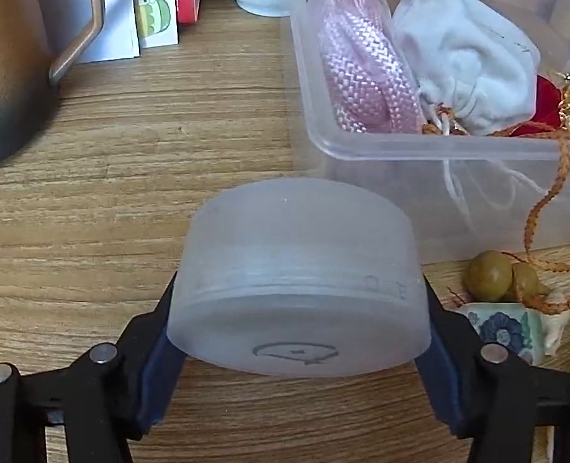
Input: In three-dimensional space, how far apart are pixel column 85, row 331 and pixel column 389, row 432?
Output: 0.108 m
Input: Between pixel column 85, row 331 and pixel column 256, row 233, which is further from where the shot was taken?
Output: pixel column 85, row 331
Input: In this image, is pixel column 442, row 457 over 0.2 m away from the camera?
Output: nope
